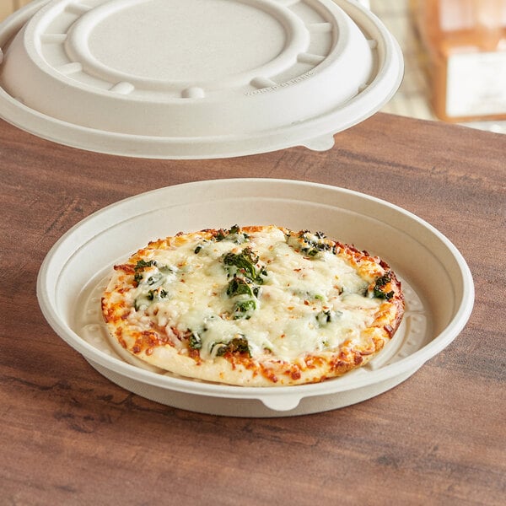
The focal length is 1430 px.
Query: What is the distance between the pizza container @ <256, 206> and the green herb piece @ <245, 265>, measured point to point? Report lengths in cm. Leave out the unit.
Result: 9.4
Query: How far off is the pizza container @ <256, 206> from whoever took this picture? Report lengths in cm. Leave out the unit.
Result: 93.1
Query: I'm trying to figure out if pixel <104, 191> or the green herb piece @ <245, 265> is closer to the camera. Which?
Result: green herb piece @ <245, 265>
